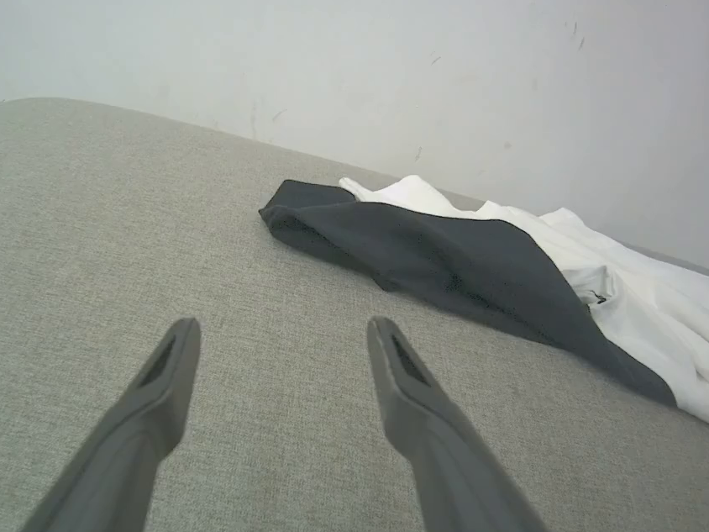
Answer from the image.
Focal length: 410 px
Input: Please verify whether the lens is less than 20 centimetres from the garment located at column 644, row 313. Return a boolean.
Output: false
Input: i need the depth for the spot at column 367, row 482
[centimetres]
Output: around 19.5 centimetres
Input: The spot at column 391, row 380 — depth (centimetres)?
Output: around 8.4 centimetres
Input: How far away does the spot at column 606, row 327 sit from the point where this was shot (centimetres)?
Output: around 31.1 centimetres
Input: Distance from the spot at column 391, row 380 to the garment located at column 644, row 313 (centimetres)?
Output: around 28.9 centimetres
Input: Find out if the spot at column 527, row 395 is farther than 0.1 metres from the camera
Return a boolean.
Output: true
